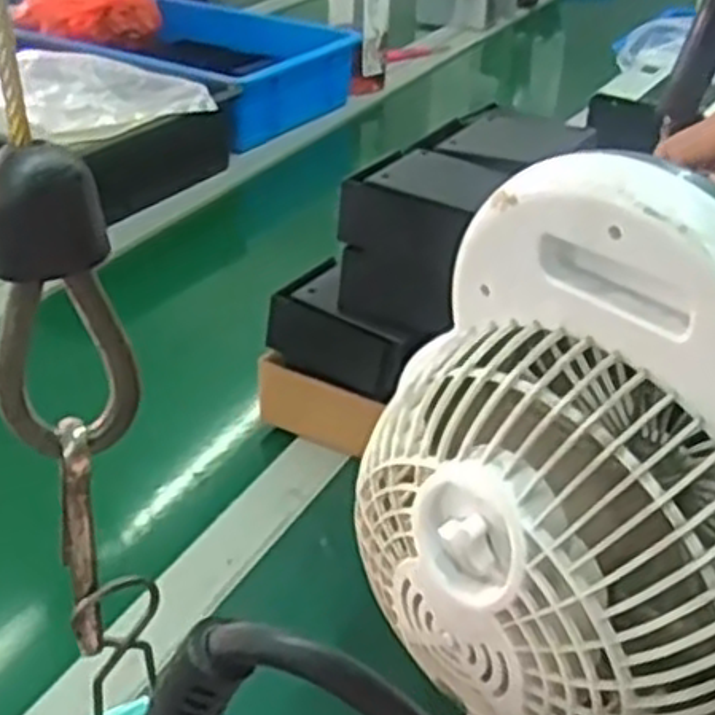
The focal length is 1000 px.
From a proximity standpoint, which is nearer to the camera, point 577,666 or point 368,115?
point 577,666

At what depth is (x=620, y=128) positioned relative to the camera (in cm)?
93.7

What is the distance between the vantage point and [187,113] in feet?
3.37

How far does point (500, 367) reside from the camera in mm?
424

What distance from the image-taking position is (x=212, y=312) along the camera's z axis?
1.23m

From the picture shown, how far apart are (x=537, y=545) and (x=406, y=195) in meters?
0.28

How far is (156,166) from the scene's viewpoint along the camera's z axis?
40.91 inches

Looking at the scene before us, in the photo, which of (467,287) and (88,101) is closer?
(467,287)

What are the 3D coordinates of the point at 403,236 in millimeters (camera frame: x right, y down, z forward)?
(28, -73, 605)

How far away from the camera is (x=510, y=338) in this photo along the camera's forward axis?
1.435 feet

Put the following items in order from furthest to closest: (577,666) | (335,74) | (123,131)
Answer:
1. (335,74)
2. (123,131)
3. (577,666)

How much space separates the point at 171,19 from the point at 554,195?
48.17 inches

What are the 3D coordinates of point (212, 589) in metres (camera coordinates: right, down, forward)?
(-0.085, 0.136, 0.589)

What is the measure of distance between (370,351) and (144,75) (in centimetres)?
56.1

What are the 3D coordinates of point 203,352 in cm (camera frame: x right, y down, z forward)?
(-19.1, -0.6, 123.8)

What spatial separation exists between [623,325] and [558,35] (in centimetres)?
187.5

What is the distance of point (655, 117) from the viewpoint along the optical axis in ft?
2.99

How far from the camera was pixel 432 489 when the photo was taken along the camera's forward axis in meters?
0.41

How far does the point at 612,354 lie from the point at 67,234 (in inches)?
12.53

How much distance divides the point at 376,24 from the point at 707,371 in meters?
1.10

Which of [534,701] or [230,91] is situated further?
[230,91]

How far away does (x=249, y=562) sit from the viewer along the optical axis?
610 millimetres

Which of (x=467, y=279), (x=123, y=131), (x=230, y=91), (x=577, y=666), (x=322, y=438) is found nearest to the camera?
(x=577, y=666)
